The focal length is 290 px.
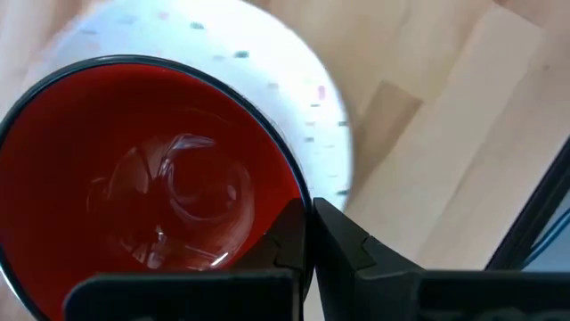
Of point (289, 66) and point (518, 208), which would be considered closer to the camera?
point (289, 66)

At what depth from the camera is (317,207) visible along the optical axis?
9.6 cm

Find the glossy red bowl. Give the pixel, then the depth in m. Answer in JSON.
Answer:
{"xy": [151, 178], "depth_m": 0.141}

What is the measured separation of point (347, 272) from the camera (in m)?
0.064

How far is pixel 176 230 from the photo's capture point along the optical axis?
0.146m

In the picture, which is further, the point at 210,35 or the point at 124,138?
the point at 210,35

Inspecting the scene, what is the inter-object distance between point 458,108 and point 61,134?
0.218 m

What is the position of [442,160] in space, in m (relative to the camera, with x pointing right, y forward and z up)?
(0.106, 0.196, 0.002)

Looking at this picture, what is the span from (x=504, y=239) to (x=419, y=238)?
0.202 ft

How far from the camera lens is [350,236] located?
7.4 cm

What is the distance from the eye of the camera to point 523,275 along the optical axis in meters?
0.036

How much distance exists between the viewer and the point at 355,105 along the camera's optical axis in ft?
0.612

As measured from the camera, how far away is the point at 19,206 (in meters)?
0.111

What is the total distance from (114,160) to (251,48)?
9.8cm

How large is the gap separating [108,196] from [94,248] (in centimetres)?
2.4

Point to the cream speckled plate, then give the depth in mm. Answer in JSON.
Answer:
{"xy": [312, 116], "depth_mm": 181}

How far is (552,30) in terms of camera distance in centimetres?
18.0

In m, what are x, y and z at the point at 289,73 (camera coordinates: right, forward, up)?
(0.001, 0.176, 0.055)

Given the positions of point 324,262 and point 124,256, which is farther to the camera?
point 124,256
